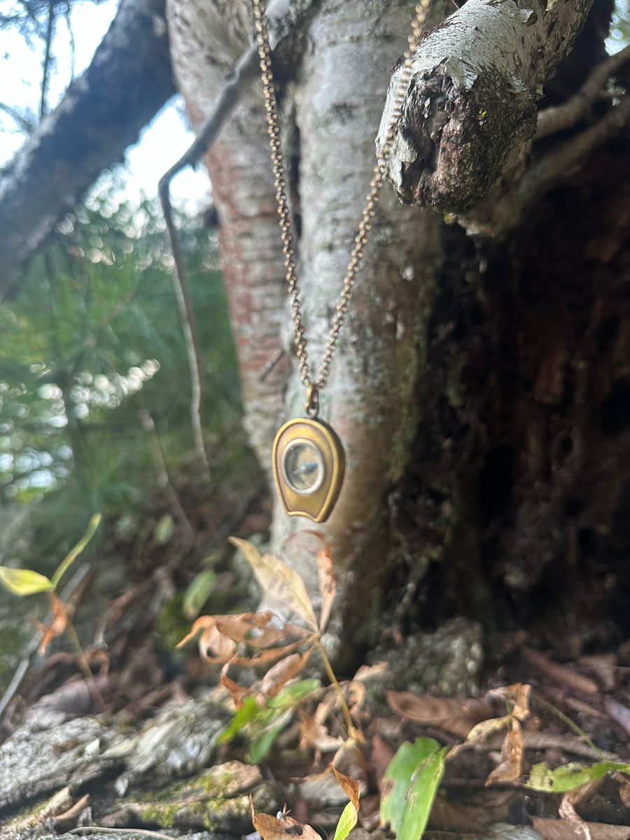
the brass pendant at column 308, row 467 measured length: 32 millimetres
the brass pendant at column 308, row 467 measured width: 22 millimetres
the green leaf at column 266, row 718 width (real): 14 millimetres
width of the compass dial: 13 millimetres
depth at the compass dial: 218 millimetres
